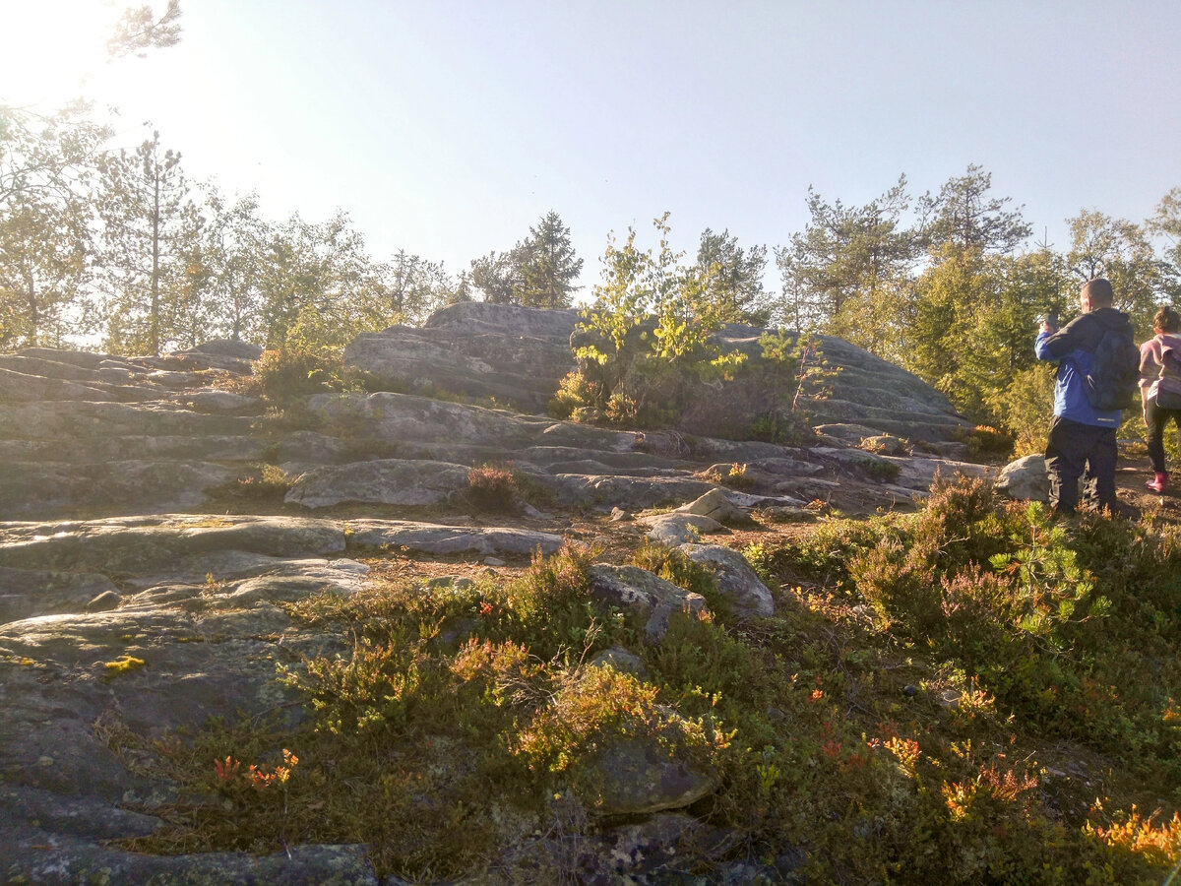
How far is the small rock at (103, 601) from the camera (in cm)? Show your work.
Edge pixels: (86, 603), (121, 598)
Real size ~ 32.6 cm
Apparent size = sqrt((121 - 86)**2 + (603 - 598)**2) = 35 px
Focal length ~ 620 px
Depth = focal length * real size / apparent size = 620 * 32.6 / 35 = 577.5 cm
